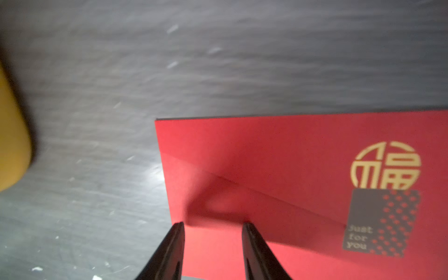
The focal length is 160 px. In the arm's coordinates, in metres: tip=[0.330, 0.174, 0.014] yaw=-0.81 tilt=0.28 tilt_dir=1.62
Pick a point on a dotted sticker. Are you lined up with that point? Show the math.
Dotted sticker: at (380, 223)
Spot straight below the gripper: (218, 230)
Error right in the image ≈ 0.079 m
Error up in the image ≈ 0.019 m
Image right, in the arm's axes = (cos(yaw), sin(yaw)) = (cos(-0.81), sin(-0.81)) = (0.689, -0.724)
Image up, in the arm's axes = (-sin(yaw), cos(yaw)) = (0.724, 0.689)
Move = error right * image right + error up * image up = 0.079 * (0.689, -0.724) + 0.019 * (0.724, 0.689) = (0.068, -0.044) m
Target = tip + move = (0.330, 0.174) + (0.068, -0.044) = (0.398, 0.130) m
Distance to move = sqrt(0.068^2 + (-0.044)^2) = 0.081 m
Lined up (within 0.02 m)? 0.081 >= 0.02, so no
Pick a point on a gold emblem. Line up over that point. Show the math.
Gold emblem: at (385, 167)
Spot straight below the gripper: (218, 230)
Error right in the image ≈ 0.073 m
Error up in the image ≈ 0.046 m
Image right, in the arm's axes = (cos(yaw), sin(yaw)) = (cos(-0.81), sin(-0.81)) = (0.689, -0.724)
Image up, in the arm's axes = (-sin(yaw), cos(yaw)) = (0.724, 0.689)
Move = error right * image right + error up * image up = 0.073 * (0.689, -0.724) + 0.046 * (0.724, 0.689) = (0.084, -0.021) m
Target = tip + move = (0.330, 0.174) + (0.084, -0.021) = (0.414, 0.153) m
Distance to move = sqrt(0.084^2 + (-0.021)^2) = 0.087 m
Lined up already (within 0.02 m)? 0.087 >= 0.02, so no
